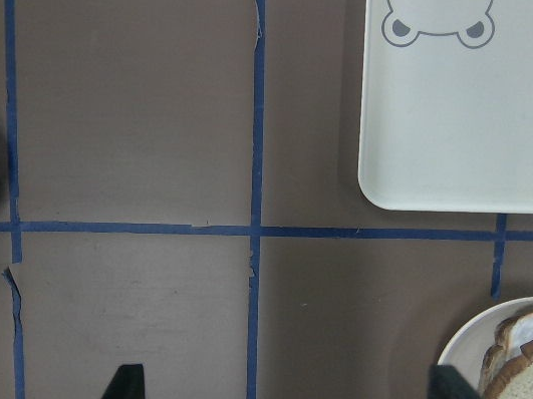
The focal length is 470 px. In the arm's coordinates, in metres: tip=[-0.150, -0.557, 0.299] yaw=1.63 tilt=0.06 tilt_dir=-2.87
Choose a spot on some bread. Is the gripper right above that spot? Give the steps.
Bread: at (526, 392)
Where the gripper would land: (265, 250)
Gap right in the picture ~ 0.242 m
Gap up in the picture ~ -0.134 m
Picture right, in the arm's axes = (cos(yaw), sin(yaw)) = (cos(1.63), sin(1.63)) = (-0.059, 0.998)
Picture up, in the arm's axes = (-sin(yaw), cos(yaw)) = (-0.998, -0.059)
Move = gap right * picture right + gap up * picture up = 0.242 * (-0.059, 0.998) + (-0.134) * (-0.998, -0.059) = (0.119, 0.249) m
Goal = tip + move = (-0.150, -0.557) + (0.119, 0.249) = (-0.031, -0.308) m
Length of the move = sqrt(0.119**2 + 0.249**2) = 0.276 m
Lined up (within 0.02 m)? 0.276 >= 0.02, so no
